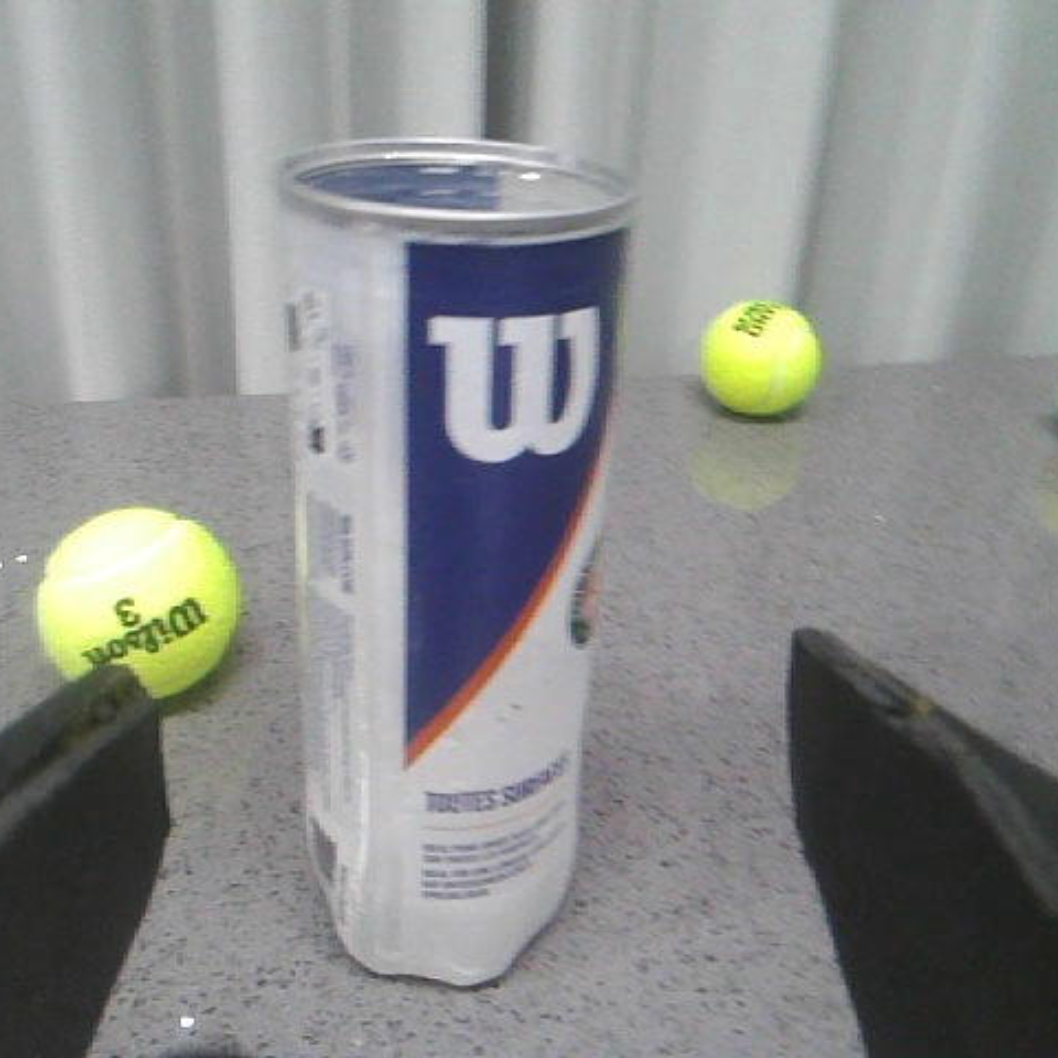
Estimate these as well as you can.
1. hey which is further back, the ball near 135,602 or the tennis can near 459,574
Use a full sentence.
Looking at the ball near 135,602 and the tennis can near 459,574, the one further back is the ball.
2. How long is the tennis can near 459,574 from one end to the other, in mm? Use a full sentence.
From one end to the other, the tennis can near 459,574 is roughly 212 mm.
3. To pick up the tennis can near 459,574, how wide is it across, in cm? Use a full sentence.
The physical width of the tennis can near 459,574 comes out to 6.8 cm.
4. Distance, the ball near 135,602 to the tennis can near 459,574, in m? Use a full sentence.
Measured in 3D, the distance from the ball near 135,602 to the tennis can near 459,574 is 0.164 m.
